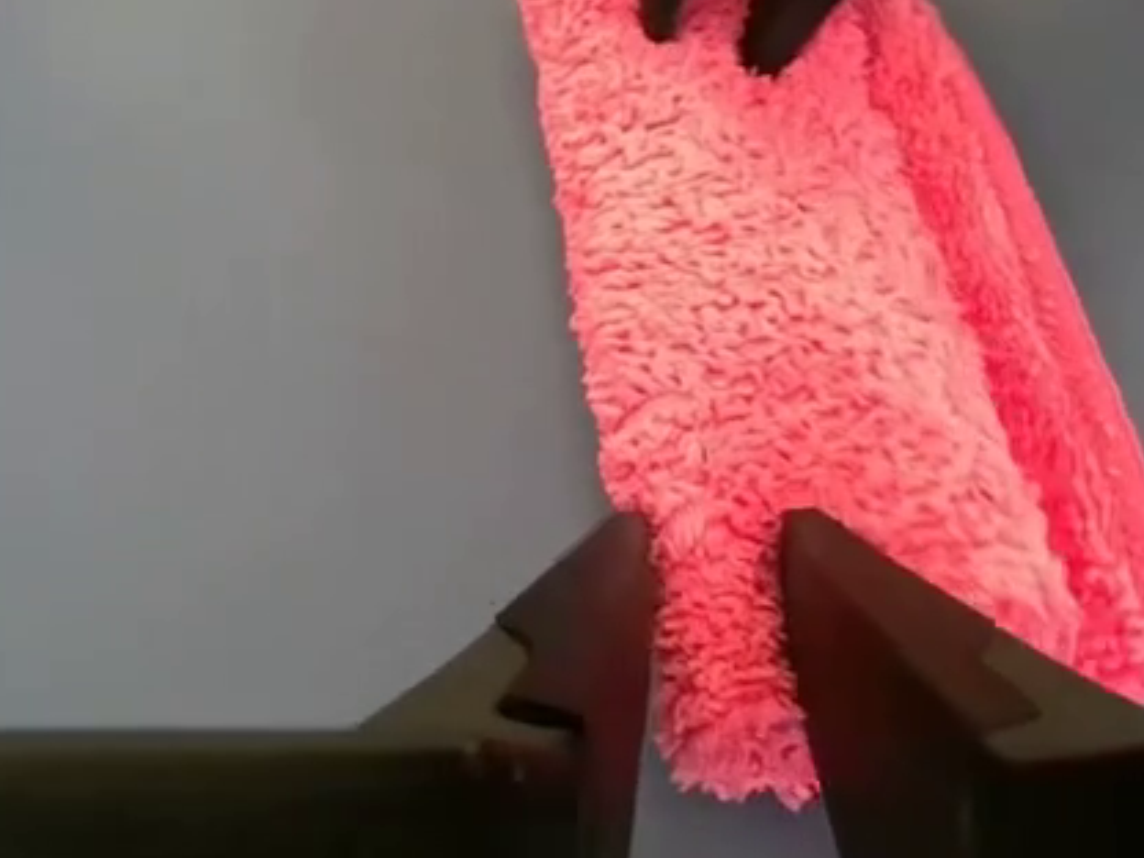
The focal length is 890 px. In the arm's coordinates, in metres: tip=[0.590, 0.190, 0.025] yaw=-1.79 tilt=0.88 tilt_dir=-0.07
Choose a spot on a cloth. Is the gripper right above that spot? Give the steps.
Cloth: at (702, 639)
Where the gripper would land: (712, 551)
Offset right in the picture ~ -0.002 m
Offset up in the picture ~ -0.010 m
Picture right, in the arm's axes = (cos(yaw), sin(yaw)) = (cos(-1.79), sin(-1.79)) = (-0.217, -0.976)
Picture up, in the arm's axes = (-sin(yaw), cos(yaw)) = (0.976, -0.217)
Move = offset right * picture right + offset up * picture up = -0.002 * (-0.217, -0.976) + (-0.010) * (0.976, -0.217) = (-0.009, 0.004) m
Target = tip + move = (0.590, 0.190) + (-0.009, 0.004) = (0.581, 0.194) m
Distance to move = sqrt((-0.009)**2 + 0.004**2) = 0.010 m
Lined up (within 0.02 m)? 0.010 < 0.02, so yes
